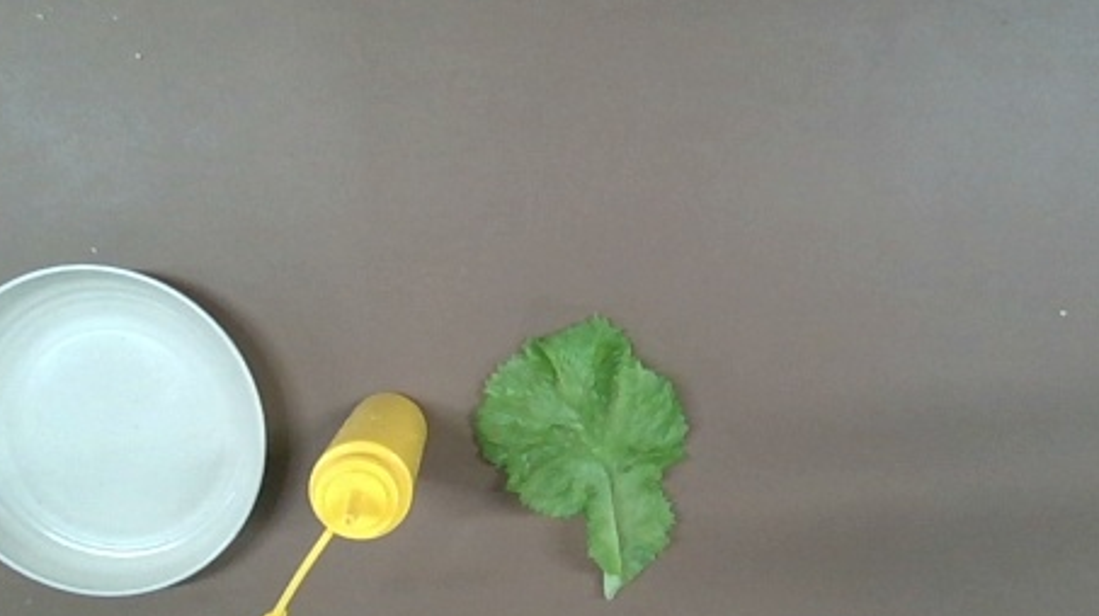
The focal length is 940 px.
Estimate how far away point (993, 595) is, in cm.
59.3
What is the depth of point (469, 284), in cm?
55.8
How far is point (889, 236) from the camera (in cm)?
55.6
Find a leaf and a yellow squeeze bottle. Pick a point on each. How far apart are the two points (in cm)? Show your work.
Leaf: pixel (581, 425), depth ~ 54.5 cm
Yellow squeeze bottle: pixel (365, 474), depth ~ 42.8 cm
Difference in the image plane ~ 10.3 cm
Depth difference = 54.5 - 42.8 = 11.7 cm
Total distance = sqrt(difference in the image plane**2 + depth difference**2) = sqrt(10.3**2 + 11.7**2) = 15.6 cm
